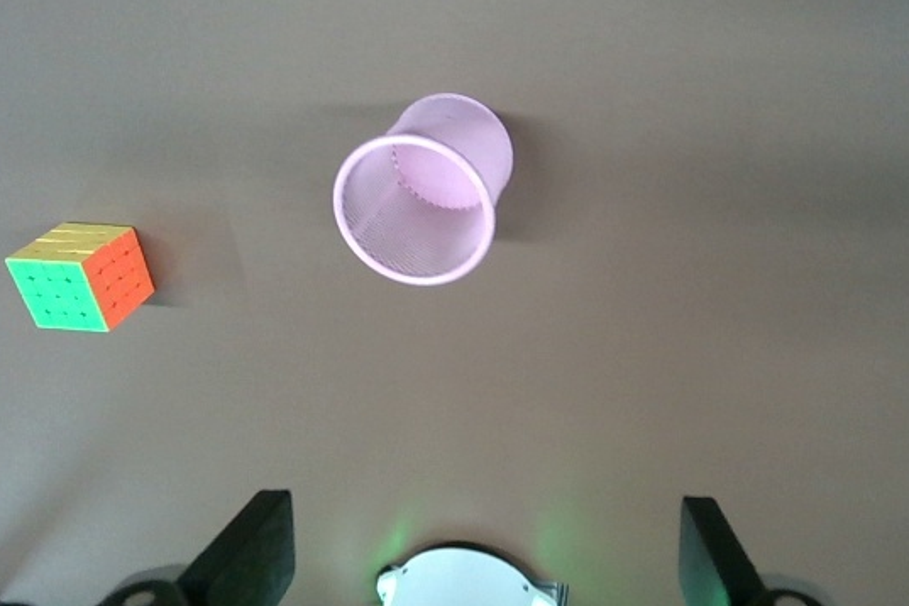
Q1. A person facing the same way as the camera: which side of the pink cup is the coloured puzzle cube at (80, 276) on for them, right or left?
a. left
b. right
A1. a

Q2. If this photo were flipped horizontally, left to right, would the coloured puzzle cube at (80, 276) be on the right or left side of the pink cup?
a. right
b. left
A2. a

